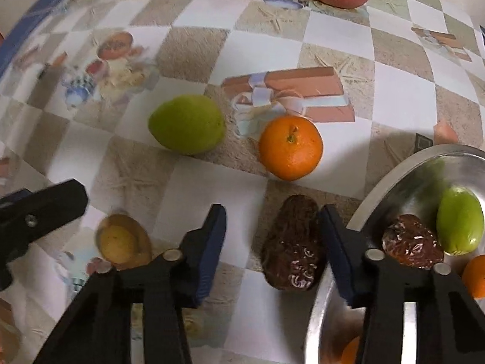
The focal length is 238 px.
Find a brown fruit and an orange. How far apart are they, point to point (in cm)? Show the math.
Brown fruit: pixel (412, 241), depth ≈ 11.4 cm
Orange: pixel (290, 148), depth ≈ 13.2 cm
Offset across the image ≈ 9.1 cm
Depth offset = 13.2 − 11.4 = 1.8 cm
Distance = √(offset across the image² + depth offset²) = √(9.1² + 1.8²) = 9.3 cm
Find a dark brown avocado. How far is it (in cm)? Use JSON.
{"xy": [293, 245], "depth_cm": 11.4}
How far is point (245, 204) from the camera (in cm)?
14.9
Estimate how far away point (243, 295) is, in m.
0.13
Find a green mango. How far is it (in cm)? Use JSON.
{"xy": [187, 123], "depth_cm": 13.3}
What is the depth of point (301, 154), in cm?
13.2
